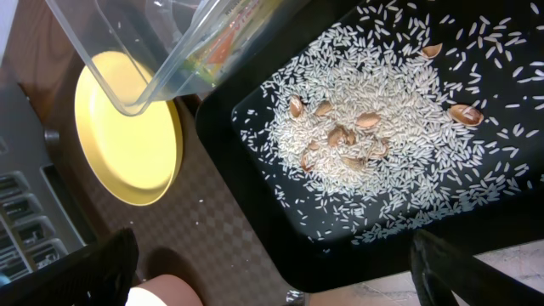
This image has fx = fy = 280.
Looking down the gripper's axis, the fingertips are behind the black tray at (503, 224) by 3 inches.
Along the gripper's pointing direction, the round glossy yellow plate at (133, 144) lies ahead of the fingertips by 10 inches.
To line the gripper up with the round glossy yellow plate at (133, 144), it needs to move 7 inches left.
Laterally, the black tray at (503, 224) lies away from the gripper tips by 6 inches right.
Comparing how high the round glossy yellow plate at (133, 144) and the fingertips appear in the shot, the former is higher.
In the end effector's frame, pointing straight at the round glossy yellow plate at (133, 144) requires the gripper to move down.
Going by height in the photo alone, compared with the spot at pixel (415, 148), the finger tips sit lower.
